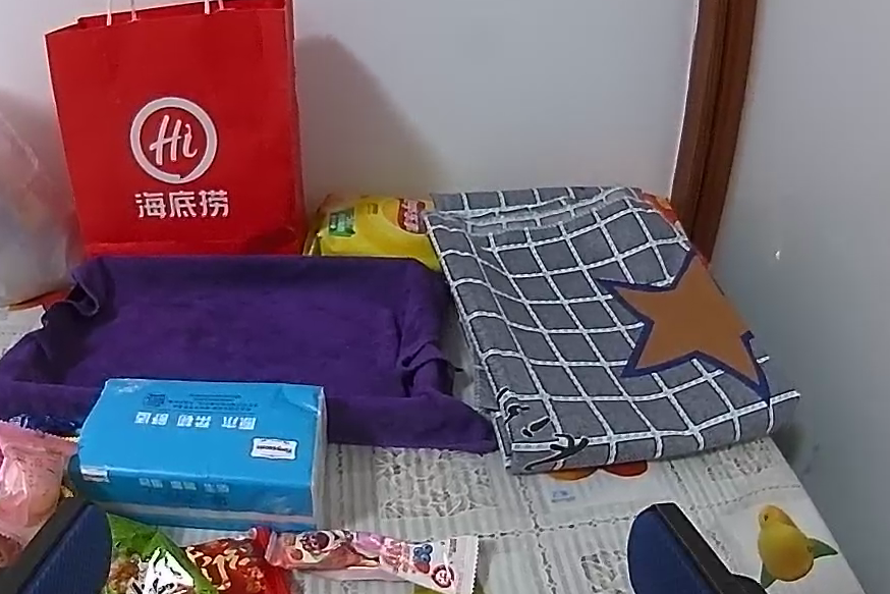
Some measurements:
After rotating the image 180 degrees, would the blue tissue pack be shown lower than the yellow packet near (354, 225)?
no
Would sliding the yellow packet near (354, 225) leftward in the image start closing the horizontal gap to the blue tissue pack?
yes
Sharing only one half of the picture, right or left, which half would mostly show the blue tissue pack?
left
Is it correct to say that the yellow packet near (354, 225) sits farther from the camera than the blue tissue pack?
yes
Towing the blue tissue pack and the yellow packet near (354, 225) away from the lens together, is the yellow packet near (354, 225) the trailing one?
no
